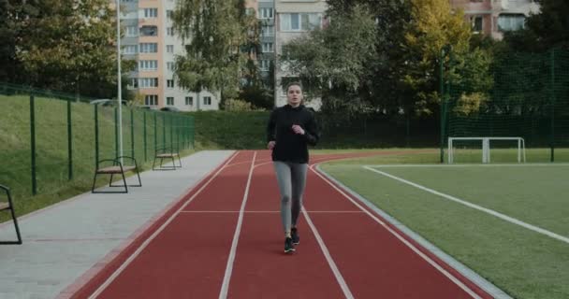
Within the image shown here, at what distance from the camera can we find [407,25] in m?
39.5

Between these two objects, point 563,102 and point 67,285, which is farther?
point 563,102

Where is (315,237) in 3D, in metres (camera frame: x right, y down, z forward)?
(0.41, 1.15, 8.30)

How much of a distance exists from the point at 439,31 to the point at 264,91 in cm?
2571

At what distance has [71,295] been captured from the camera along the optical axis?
520cm

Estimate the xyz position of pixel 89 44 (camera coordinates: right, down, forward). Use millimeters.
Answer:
(-13286, -7169, 43344)

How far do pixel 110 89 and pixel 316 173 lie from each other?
41.2m

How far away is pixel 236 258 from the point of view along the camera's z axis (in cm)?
696

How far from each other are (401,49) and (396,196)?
2862cm

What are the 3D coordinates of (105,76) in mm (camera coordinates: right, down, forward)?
(-12423, -5092, 44125)

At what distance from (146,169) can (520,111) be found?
2311cm

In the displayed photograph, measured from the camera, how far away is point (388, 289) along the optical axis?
5.62m

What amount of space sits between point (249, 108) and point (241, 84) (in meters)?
5.84

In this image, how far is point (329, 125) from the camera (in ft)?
131

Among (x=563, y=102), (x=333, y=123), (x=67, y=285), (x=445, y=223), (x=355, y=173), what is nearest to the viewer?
(x=67, y=285)

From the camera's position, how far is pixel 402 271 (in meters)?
6.31

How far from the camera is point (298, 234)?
329 inches

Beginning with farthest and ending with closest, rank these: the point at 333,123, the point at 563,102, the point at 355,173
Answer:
the point at 333,123
the point at 563,102
the point at 355,173

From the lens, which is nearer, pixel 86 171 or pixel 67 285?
pixel 67 285

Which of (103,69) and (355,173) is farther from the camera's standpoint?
(103,69)

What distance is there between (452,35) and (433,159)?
13486mm

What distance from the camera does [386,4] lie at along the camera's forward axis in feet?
138

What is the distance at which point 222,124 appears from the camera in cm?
4356
